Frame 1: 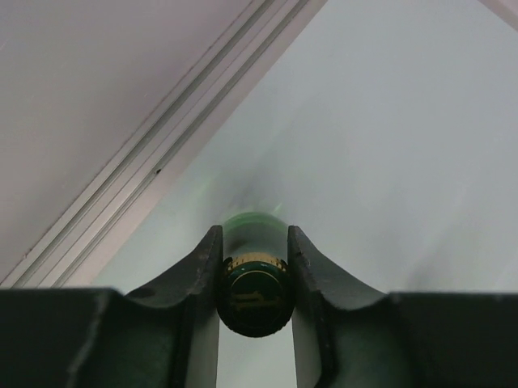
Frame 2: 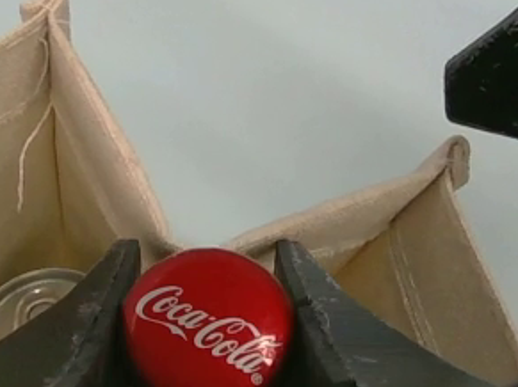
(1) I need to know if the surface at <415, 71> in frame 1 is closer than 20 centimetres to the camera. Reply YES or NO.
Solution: NO
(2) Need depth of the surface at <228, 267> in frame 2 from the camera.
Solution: The surface at <228, 267> in frame 2 sits about 11.2 centimetres away.
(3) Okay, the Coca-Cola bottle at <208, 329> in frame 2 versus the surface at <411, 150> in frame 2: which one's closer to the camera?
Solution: The Coca-Cola bottle at <208, 329> in frame 2, by the look of it.
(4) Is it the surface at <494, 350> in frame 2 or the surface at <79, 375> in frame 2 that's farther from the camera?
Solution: The surface at <494, 350> in frame 2 is farther.
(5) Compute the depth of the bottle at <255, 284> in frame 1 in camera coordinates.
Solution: It's about 10.3 centimetres away.
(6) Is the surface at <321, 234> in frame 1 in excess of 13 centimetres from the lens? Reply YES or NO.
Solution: YES
